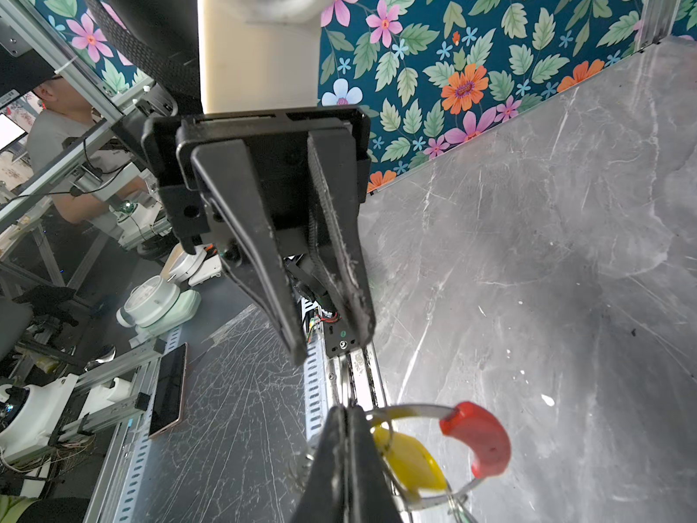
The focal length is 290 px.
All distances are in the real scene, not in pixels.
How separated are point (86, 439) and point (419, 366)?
0.75m

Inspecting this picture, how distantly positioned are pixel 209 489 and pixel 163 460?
133 mm

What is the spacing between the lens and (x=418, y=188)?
0.63 m

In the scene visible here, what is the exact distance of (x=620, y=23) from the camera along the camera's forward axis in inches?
23.50

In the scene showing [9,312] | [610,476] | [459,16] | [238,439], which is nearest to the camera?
[610,476]

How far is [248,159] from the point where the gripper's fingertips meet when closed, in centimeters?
9.4

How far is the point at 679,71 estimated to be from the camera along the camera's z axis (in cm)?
51.3

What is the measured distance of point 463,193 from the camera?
1.877 ft

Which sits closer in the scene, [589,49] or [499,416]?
[499,416]

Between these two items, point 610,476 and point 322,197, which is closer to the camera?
point 322,197

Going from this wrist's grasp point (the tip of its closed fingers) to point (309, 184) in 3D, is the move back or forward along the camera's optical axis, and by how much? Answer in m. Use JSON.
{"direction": "forward", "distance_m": 0.038}

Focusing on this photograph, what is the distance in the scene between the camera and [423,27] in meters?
0.55

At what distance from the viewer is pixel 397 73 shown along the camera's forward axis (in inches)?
23.68

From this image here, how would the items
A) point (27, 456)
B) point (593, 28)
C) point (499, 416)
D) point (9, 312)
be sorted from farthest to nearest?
1. point (9, 312)
2. point (27, 456)
3. point (593, 28)
4. point (499, 416)

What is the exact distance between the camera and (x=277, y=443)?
17.68 inches

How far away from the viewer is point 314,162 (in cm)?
12.3

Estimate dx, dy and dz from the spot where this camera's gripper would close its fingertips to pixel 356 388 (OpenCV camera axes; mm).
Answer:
(14, 129, 351)

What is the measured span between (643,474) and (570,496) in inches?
2.63

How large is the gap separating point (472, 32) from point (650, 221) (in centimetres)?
44.2

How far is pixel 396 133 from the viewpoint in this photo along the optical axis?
686 mm

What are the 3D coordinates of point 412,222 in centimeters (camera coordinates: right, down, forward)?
(12.9, -7.3, 58.5)

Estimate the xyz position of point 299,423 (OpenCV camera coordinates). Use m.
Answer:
(-0.074, 0.230, 0.451)

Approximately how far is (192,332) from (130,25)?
64.9cm

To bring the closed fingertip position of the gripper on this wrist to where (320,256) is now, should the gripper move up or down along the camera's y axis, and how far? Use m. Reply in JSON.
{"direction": "up", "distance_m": 0.050}

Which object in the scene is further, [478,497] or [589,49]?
[589,49]

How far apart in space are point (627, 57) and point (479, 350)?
735 millimetres

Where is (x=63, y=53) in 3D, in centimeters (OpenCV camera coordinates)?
(-47.4, -32.3, 47.3)
